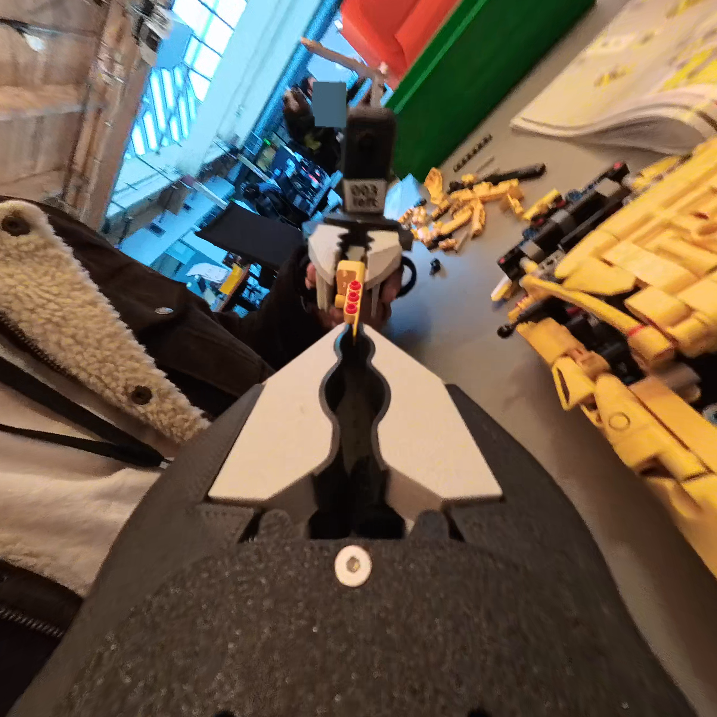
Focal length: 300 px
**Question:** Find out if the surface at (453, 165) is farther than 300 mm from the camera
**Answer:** Yes.

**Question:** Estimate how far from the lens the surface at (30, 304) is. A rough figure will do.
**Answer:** 20 cm, roughly.

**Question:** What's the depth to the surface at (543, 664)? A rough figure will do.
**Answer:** About 4 cm from the camera.

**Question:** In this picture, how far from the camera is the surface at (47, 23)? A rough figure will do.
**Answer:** Its depth is about 302 cm.

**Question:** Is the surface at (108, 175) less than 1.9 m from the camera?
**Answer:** No.

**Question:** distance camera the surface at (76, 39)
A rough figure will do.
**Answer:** Estimated at 338 cm.

